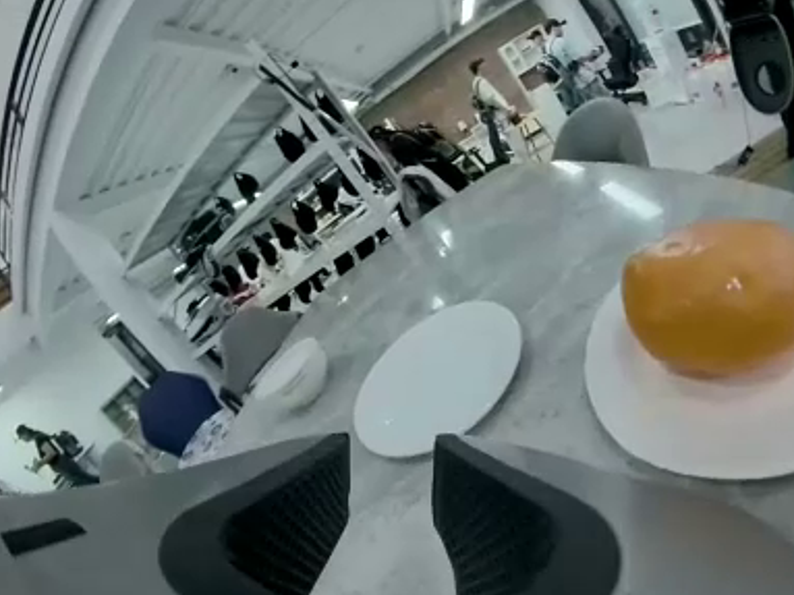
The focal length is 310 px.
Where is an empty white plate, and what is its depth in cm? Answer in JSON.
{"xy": [442, 376], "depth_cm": 23.7}
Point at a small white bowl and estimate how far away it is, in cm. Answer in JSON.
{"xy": [291, 372], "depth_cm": 34.1}
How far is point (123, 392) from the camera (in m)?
3.867
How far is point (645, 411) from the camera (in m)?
0.111
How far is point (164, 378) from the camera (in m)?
1.439
